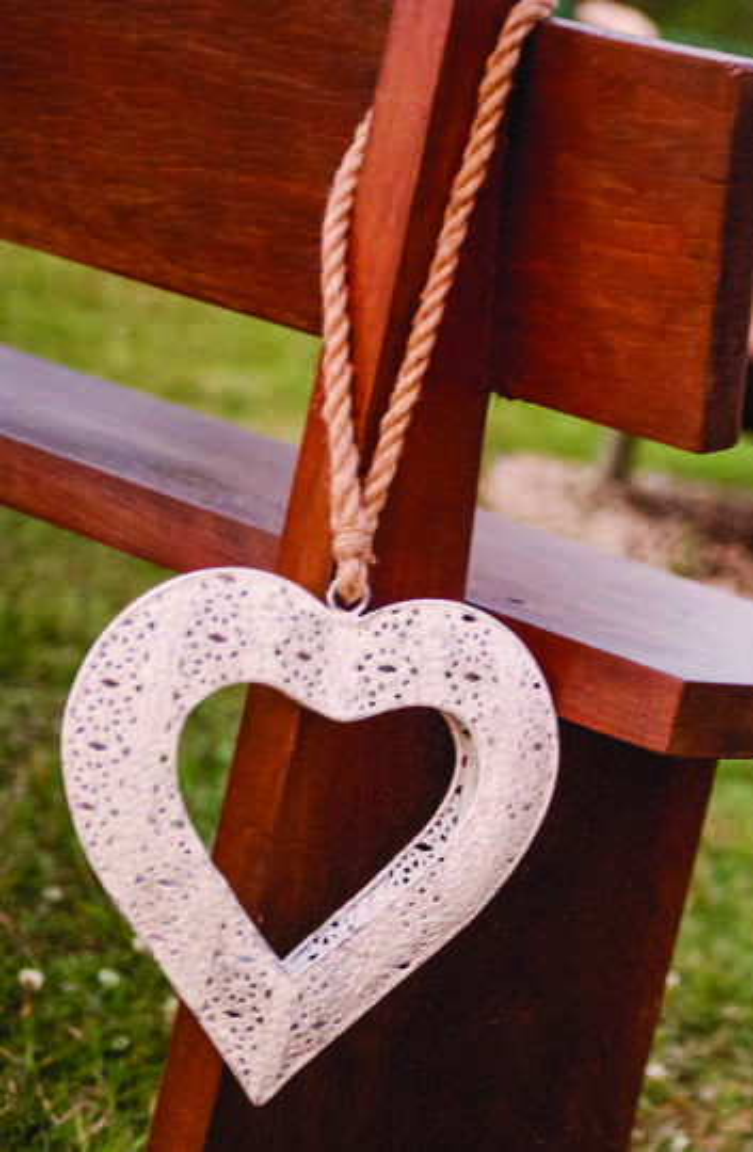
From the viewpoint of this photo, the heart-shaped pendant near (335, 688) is 92.2 cm away.
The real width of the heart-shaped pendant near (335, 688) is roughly 20.0 cm.
